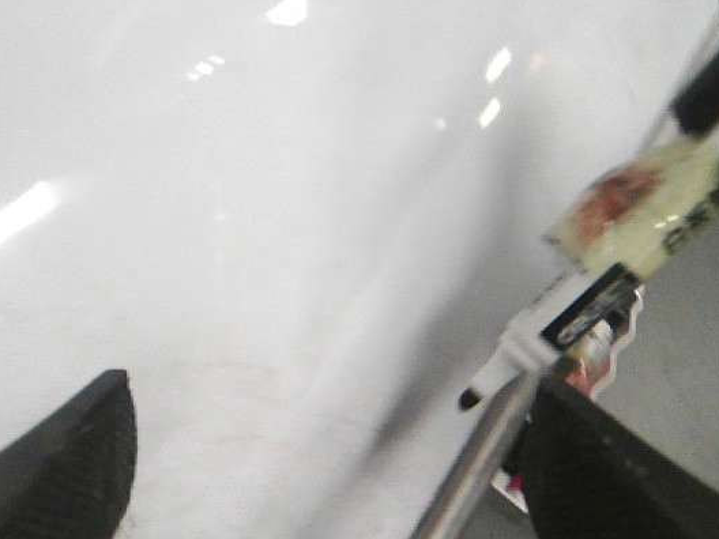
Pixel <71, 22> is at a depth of 16.9 cm.
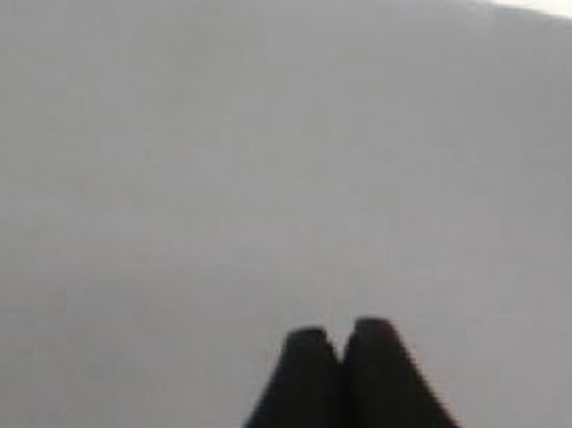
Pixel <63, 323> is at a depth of 20.8 cm.
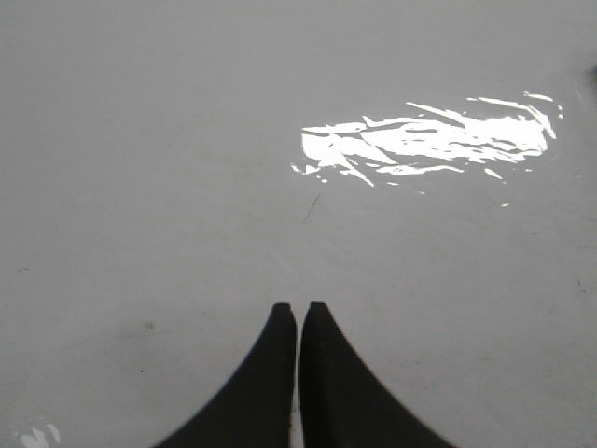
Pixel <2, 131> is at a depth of 23.1 cm.
